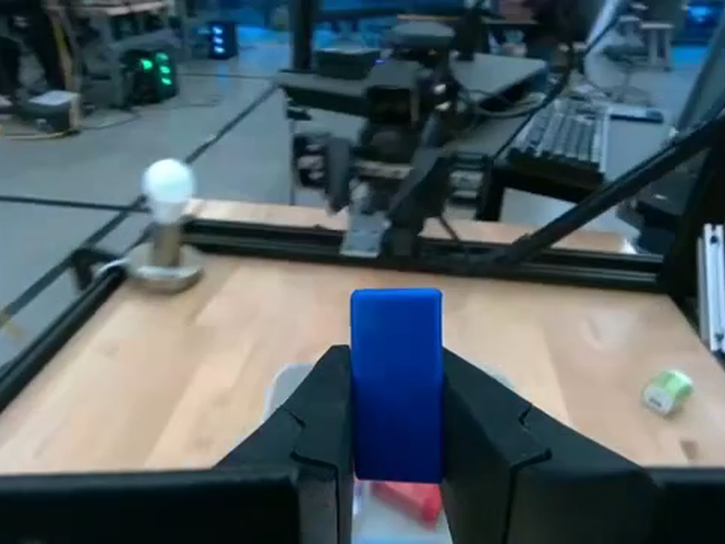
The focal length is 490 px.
Query: The dark blue flat rectangle @ [396, 384] is how far from the camera? [meters] No need to be exact.
Result: 0.1 m
Query: Estimate the real-world distance between point [675, 440] and the dark blue flat rectangle @ [396, 384]. [meters] No need to be exact.
Result: 0.5 m
Query: For this image, is point [675, 440] less than 0.7 m away from the camera?
Result: yes
Query: depth from camera for point [23, 67]
[meters] No need to be exact.
Result: 3.9 m
Query: closest to cam between point [74, 102] and point [310, 445]?
Result: point [310, 445]
